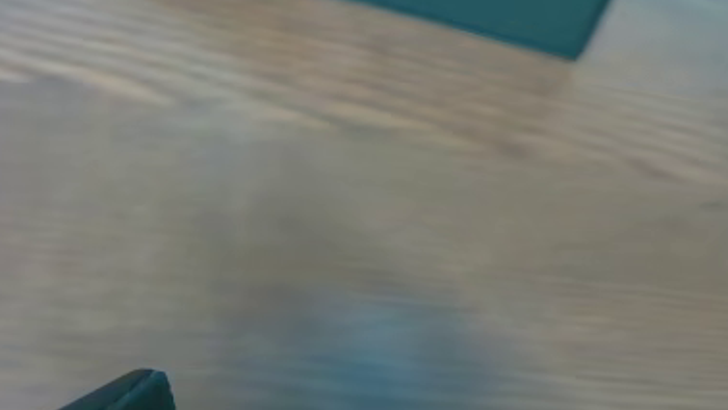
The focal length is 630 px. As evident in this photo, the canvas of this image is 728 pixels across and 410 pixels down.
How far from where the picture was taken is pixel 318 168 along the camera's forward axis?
30.0 cm

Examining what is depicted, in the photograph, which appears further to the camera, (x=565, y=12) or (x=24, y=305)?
(x=565, y=12)

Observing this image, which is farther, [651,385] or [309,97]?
[309,97]

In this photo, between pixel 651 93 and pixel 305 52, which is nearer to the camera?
pixel 305 52

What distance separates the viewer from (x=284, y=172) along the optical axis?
0.969 feet

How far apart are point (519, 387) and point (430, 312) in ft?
0.153

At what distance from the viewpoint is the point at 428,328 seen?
25.6 centimetres

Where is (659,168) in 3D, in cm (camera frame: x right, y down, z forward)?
(17.4, -2.1, 34.7)

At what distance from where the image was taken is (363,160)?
0.308 meters

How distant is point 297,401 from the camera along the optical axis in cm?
23.0

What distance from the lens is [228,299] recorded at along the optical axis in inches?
9.87

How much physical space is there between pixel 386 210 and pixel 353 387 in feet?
0.283

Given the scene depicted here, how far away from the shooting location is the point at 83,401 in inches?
3.41

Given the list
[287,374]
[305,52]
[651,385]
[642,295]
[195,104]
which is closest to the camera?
[287,374]

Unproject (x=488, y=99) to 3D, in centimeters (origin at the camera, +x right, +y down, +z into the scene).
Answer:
(7.3, -6.2, 35.6)

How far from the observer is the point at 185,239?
0.263m

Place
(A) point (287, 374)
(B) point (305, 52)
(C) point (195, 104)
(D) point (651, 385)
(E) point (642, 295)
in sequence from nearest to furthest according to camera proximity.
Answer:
(A) point (287, 374) → (D) point (651, 385) → (E) point (642, 295) → (C) point (195, 104) → (B) point (305, 52)

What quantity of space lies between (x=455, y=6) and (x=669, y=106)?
157mm

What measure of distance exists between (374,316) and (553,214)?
11.3 centimetres

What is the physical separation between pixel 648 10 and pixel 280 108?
0.324 m

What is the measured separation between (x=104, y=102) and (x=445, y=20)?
0.203 metres

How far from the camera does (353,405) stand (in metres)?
0.232

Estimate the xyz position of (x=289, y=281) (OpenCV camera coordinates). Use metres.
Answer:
(-0.029, 0.031, 0.259)
